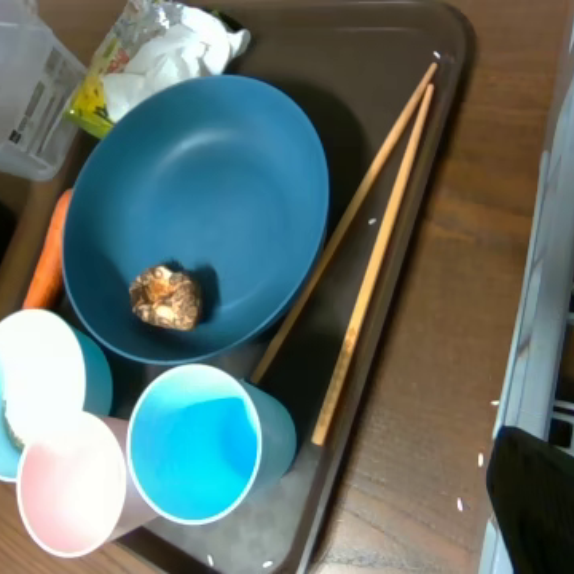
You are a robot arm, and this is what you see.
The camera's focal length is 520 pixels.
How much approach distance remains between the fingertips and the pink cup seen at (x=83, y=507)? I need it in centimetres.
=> 14.4
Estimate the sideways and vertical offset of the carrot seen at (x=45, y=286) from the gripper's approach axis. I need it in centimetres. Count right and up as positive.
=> (-15.0, -10.5)
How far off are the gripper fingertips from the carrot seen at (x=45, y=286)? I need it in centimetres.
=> 36.0
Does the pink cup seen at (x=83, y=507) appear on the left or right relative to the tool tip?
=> left
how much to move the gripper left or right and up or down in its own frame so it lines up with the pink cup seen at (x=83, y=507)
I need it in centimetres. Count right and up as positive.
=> (-8.3, -16.9)
